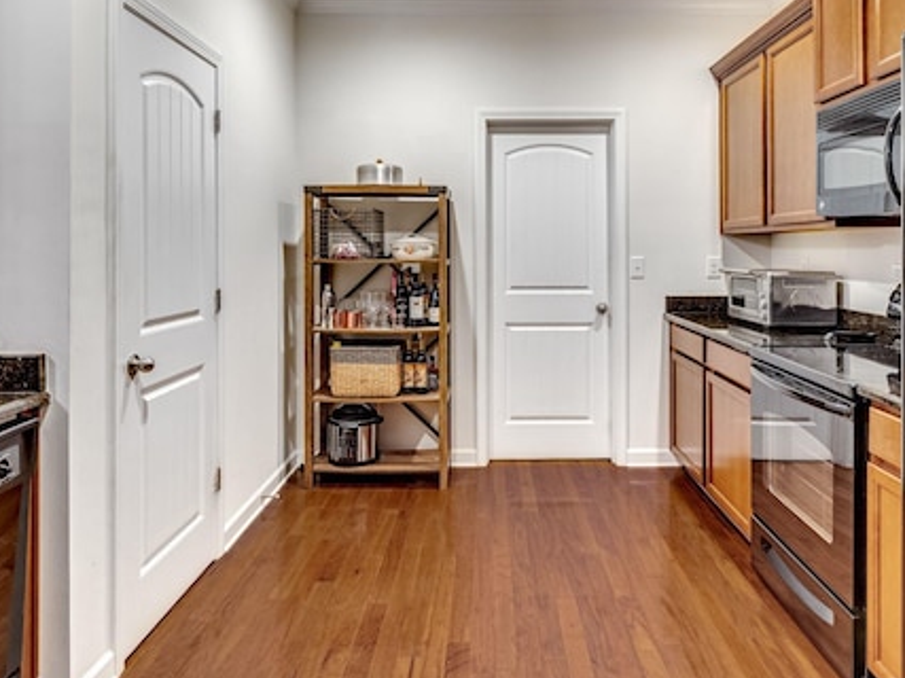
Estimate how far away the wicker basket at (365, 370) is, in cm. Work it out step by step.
Opposite edges: (328, 370), (402, 370)
True size ≈ 38.4 cm
Apparent size = 402 − 328 = 74 px
Focal length ≈ 680 px
Depth = focal length × true size ÷ apparent size = 680 × 38.4 ÷ 74 = 352.9 cm
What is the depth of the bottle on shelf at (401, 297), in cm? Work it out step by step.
Opposite edges: (401, 269), (401, 326)
True size ≈ 31.2 cm
Apparent size = 326 − 269 = 57 px
Depth = focal length × true size ÷ apparent size = 680 × 31.2 ÷ 57 = 372.2 cm
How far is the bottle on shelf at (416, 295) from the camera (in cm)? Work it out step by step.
Opposite edges: (417, 263), (417, 326)
True size ≈ 33.6 cm
Apparent size = 326 − 263 = 63 px
Depth = focal length × true size ÷ apparent size = 680 × 33.6 ÷ 63 = 362.7 cm
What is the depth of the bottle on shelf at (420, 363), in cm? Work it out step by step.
Opposite edges: (418, 340), (418, 391)
True size ≈ 27.4 cm
Apparent size = 391 − 340 = 51 px
Depth = focal length × true size ÷ apparent size = 680 × 27.4 ÷ 51 = 365.3 cm
